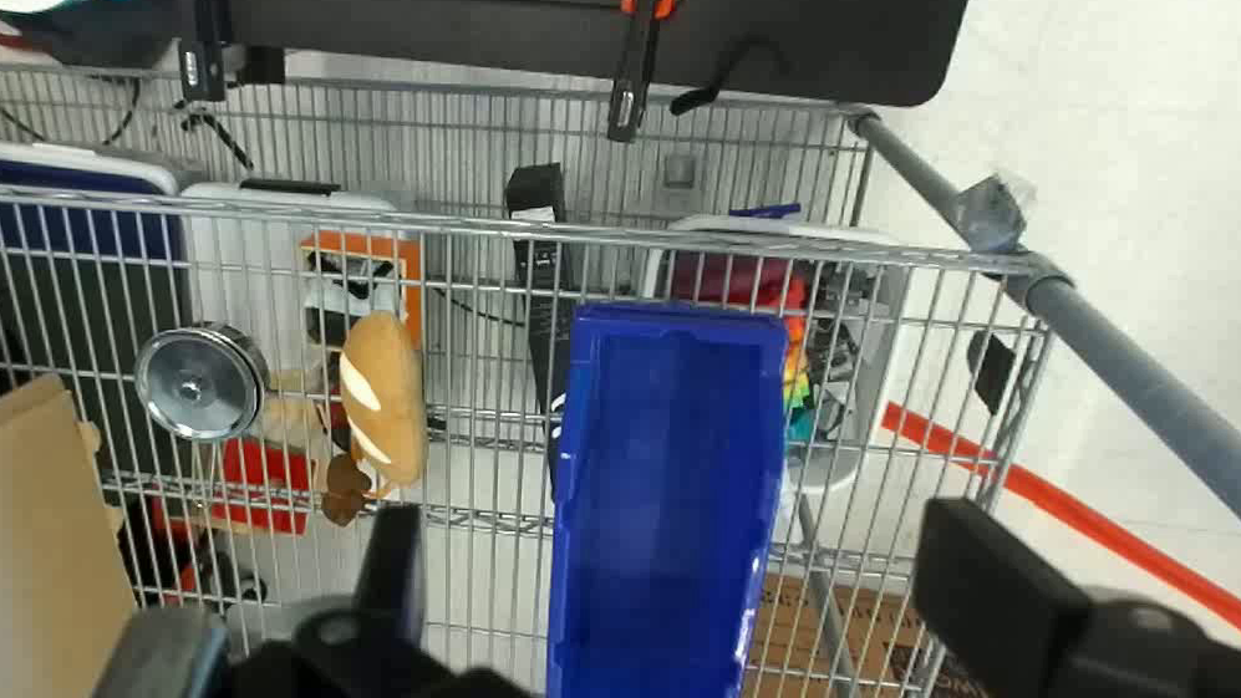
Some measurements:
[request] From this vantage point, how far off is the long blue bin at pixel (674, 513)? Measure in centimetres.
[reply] 71.1 centimetres
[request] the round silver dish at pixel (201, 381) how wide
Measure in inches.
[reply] 4.1 inches
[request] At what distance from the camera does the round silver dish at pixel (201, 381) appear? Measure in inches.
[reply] 27.9 inches
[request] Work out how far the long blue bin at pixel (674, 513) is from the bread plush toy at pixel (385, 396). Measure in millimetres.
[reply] 241 millimetres
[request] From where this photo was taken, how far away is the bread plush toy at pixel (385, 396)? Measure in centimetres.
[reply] 65.2 centimetres
